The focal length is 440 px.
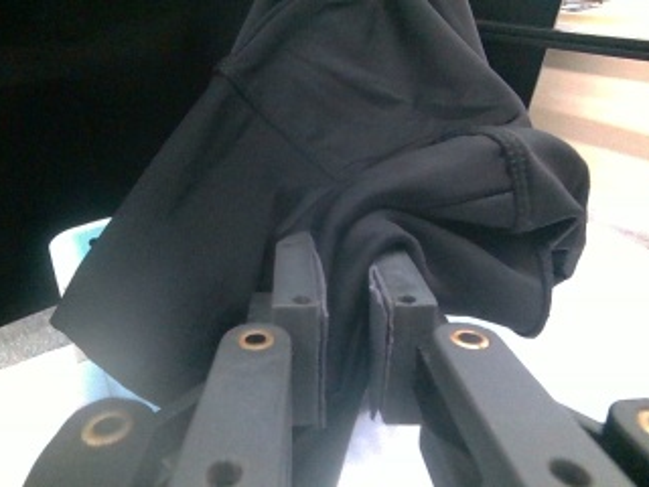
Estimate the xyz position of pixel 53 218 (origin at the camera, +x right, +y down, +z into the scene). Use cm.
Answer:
(-63.5, -5.9, 99.0)

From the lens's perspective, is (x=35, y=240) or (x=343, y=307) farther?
(x=35, y=240)

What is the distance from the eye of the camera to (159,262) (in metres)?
0.166

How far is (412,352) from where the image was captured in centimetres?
8.2

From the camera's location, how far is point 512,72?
115.1 centimetres

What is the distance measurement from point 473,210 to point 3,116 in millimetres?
1015

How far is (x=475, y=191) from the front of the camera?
4.94 inches

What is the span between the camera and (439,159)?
0.128 meters

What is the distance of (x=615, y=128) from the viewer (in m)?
1.325

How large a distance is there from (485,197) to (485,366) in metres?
0.072

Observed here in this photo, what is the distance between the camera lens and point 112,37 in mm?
859

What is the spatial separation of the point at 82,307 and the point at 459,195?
14.2 cm

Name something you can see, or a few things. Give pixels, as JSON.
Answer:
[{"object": "cloth", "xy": [394, 153]}]

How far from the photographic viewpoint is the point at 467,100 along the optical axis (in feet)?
0.554

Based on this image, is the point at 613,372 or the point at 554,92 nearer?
the point at 613,372

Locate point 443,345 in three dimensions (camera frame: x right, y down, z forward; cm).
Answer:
(1.9, 1.6, 7.1)

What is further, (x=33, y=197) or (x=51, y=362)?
(x=33, y=197)

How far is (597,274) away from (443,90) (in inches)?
12.57
